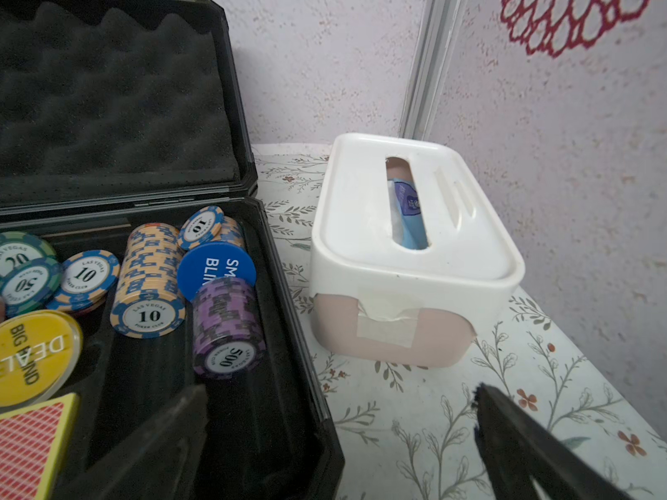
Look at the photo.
Checking: how far is the spot at (232, 406) from my camera right now?

Roughly 16.9 cm.

How far from the spot at (41, 127) is the spot at (129, 361)?

Roughly 20.3 cm.

What is the depth value of the spot at (41, 127)?

Roughly 23.5 cm.

Depth estimate for the spot at (297, 260), please.

Roughly 27.5 cm.

Which one is more distant from the lens: the spot at (129, 361) or the spot at (208, 175)?

The spot at (208, 175).

How far is the spot at (124, 483) from me, looking through this camera?

Roughly 6.3 cm.

Range to the spot at (123, 292)?

Roughly 17.5 cm.

